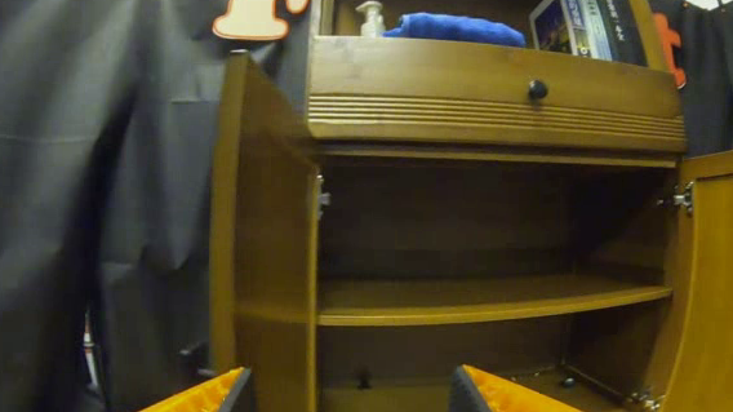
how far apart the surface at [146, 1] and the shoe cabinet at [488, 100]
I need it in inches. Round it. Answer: It comes to 30 in.
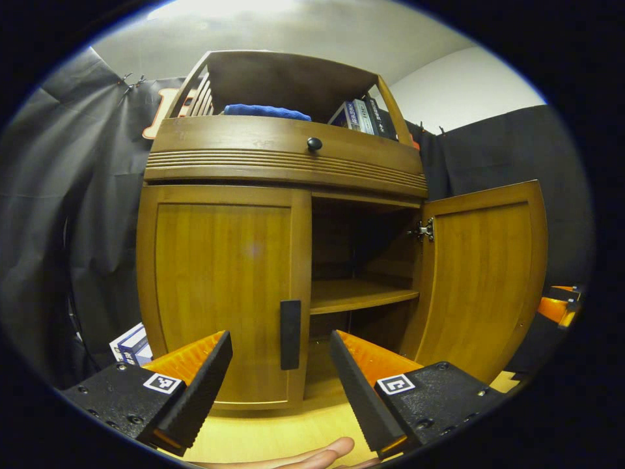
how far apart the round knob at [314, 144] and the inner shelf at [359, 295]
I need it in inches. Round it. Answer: It comes to 13 in.
